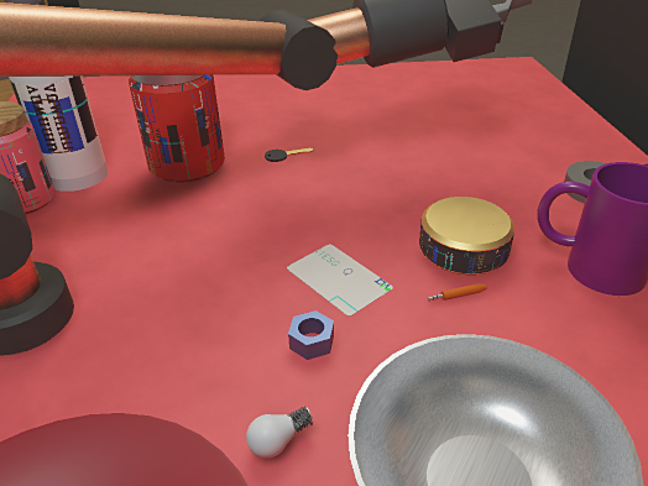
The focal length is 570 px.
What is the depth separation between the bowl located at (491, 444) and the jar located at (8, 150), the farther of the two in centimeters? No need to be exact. 19
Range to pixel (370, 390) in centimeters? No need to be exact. 36
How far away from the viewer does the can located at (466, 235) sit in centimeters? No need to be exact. 50
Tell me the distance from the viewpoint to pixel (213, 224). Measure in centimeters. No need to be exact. 59
